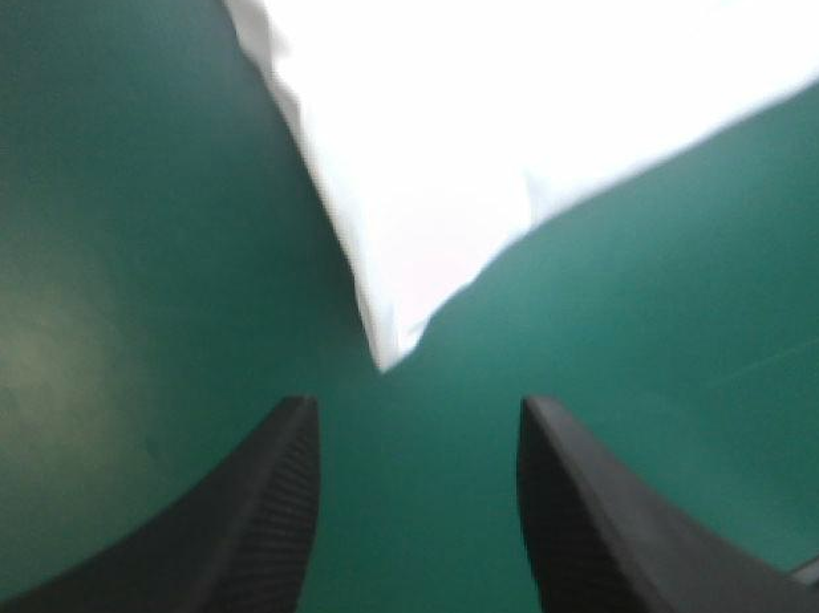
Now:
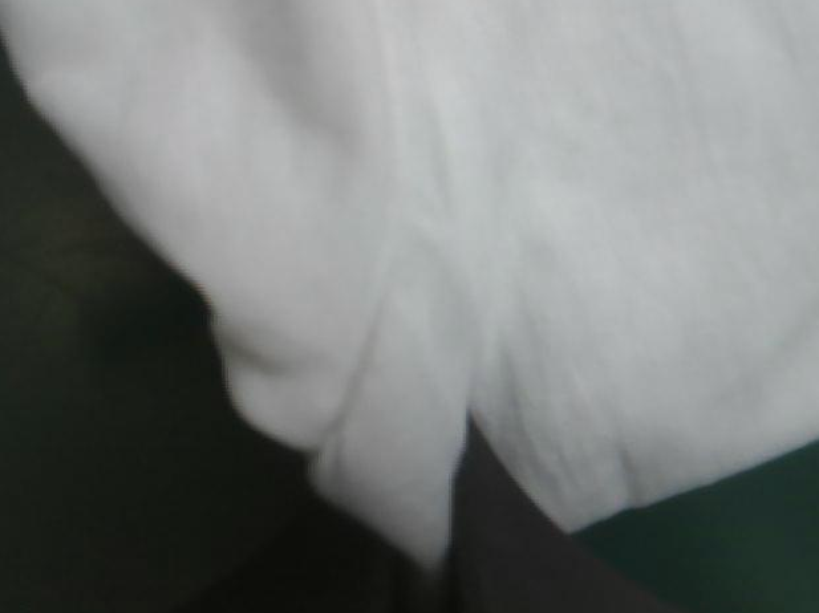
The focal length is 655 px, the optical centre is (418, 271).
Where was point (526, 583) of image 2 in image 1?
on the gripper
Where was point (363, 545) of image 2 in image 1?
on the gripper
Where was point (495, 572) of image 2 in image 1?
on the gripper
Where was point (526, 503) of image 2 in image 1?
on the gripper
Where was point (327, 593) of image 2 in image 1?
on the gripper
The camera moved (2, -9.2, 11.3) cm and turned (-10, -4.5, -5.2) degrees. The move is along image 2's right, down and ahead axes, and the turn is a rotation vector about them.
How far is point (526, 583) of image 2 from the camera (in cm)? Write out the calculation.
Same point in image 1: it moves with the camera, so can't triangulate
Depth by eye: about 6.4 cm
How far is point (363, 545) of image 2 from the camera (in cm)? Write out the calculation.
Same point in image 1: it moves with the camera, so can't triangulate
Depth by eye: about 7.2 cm
